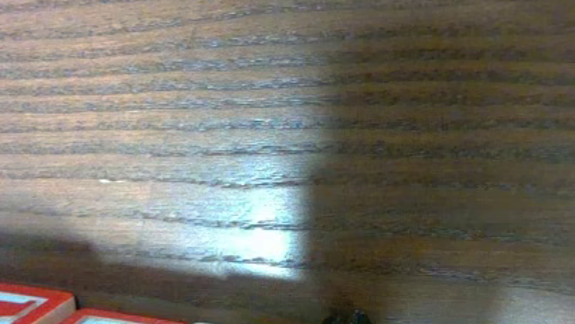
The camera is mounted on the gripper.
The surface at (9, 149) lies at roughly 109 mm from the camera.
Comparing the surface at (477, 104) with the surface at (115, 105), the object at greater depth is the surface at (115, 105).
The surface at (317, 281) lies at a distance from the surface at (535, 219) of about 44 mm.
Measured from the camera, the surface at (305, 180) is 90 mm away.
